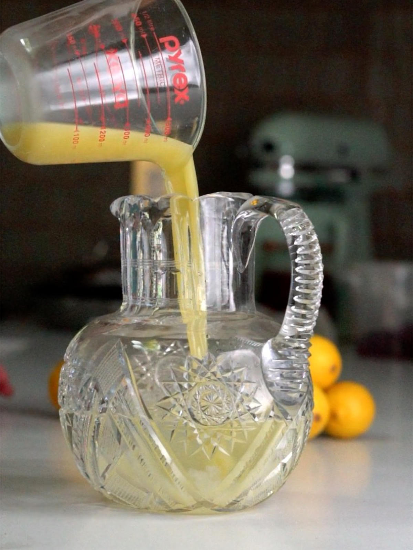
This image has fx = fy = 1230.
From the teal stand mixer at [322, 191] to the pile of lemon at [336, 396] it is 0.53 meters.
As far as I can tell, the teal stand mixer at [322, 191] is 1.67 meters from the camera.
The distance from the camera to point [397, 77] is 1.68 meters.
The yellow lemon at [324, 361] is at a depth of 1.21 meters.
Relative to the camera, the pile of lemon at [336, 396] sits at a depth of 1.20 meters.
The image puts point [13, 77] at a depth of 0.88 meters.
The distance between the lens and point [34, 185] is 1.68 meters.
Point [355, 132] sits 1.68 meters from the camera.
